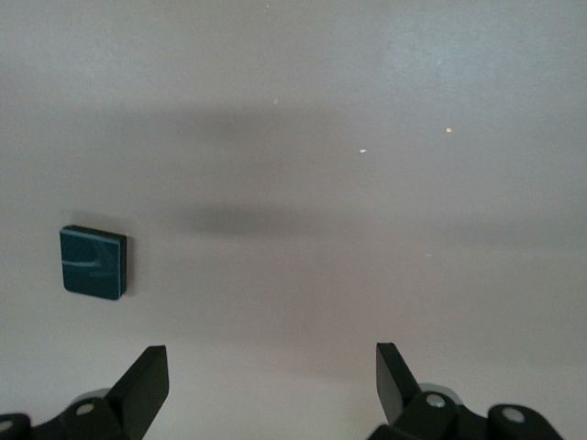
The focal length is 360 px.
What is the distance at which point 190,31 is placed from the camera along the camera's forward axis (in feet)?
1.091

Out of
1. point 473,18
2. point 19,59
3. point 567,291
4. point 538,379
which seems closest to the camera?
point 473,18

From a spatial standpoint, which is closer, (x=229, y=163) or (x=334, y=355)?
(x=229, y=163)

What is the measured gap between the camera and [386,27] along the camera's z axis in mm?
315

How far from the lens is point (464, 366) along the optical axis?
43.4cm

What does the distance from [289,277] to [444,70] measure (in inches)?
10.45

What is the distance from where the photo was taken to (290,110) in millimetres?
349

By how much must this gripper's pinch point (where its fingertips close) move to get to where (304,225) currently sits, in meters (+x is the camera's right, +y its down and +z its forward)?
(0.021, -0.056, 0.225)

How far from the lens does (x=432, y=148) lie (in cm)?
34.8

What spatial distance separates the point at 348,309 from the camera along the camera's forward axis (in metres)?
0.421

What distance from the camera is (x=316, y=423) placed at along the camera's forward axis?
0.490 meters

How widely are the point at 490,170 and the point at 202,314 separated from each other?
0.365 meters

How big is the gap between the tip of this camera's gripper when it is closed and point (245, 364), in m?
0.332

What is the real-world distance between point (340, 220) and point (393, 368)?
26.5 centimetres

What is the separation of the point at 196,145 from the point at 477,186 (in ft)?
0.953

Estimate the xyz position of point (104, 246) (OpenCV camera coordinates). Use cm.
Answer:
(-22.0, 2.8, 40.5)

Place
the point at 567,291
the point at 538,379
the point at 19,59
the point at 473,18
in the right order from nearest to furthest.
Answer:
1. the point at 473,18
2. the point at 19,59
3. the point at 567,291
4. the point at 538,379

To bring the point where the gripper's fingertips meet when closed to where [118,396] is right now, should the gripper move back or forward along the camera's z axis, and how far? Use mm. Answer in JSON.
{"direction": "back", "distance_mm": 51}

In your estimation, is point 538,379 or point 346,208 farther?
point 538,379

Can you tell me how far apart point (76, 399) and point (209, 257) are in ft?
1.020

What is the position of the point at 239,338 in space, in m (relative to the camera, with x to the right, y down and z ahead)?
(-0.071, 0.150, 0.452)

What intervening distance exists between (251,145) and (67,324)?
356 millimetres

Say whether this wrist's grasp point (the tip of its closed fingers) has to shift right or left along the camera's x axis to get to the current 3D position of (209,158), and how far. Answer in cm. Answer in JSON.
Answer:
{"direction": "left", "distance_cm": 8.0}

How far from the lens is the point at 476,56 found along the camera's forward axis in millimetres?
317

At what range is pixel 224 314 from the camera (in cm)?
44.1

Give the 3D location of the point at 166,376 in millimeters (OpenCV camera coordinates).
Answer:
(-54, 65, 147)
